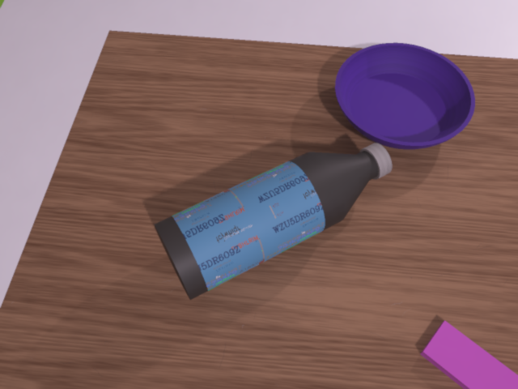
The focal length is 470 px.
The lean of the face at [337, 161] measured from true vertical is 63 deg.
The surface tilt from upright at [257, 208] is 78 deg.
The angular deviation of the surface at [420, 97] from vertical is 90 deg.
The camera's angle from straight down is 31 deg.
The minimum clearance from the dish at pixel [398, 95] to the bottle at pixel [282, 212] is 0.5 in.
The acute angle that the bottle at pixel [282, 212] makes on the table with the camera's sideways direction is 29 deg.
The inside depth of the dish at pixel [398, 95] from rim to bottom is 1.0 in.
